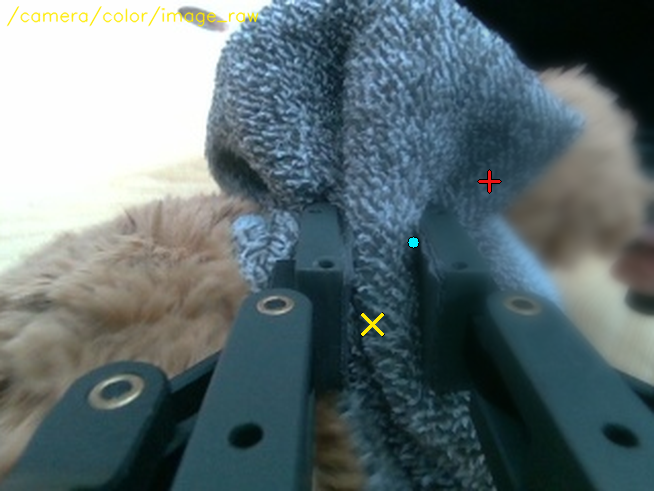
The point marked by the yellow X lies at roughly 9.2 centimetres from the camera.
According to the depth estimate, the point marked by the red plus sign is 10.7 centimetres from the camera.
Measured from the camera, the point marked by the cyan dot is 9.7 centimetres away.
